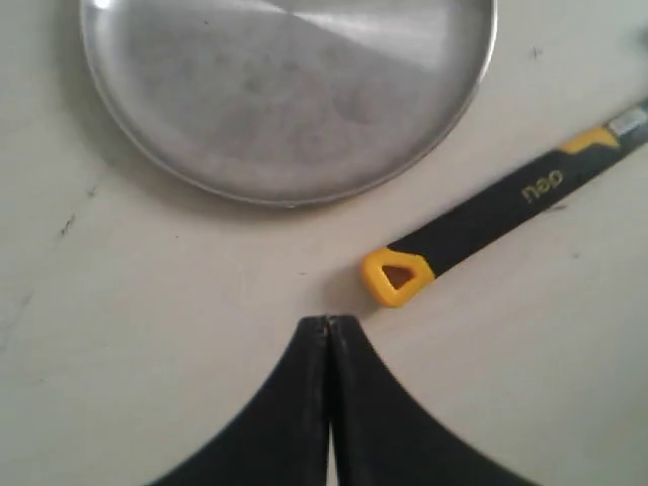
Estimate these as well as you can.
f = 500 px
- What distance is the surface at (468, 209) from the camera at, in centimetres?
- 30.7cm
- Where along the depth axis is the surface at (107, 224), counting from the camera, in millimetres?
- 317mm
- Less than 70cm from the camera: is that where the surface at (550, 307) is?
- Yes
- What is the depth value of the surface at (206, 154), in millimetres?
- 320mm
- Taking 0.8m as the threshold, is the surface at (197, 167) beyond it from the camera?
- No
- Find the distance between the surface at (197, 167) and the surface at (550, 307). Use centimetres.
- 23.8cm
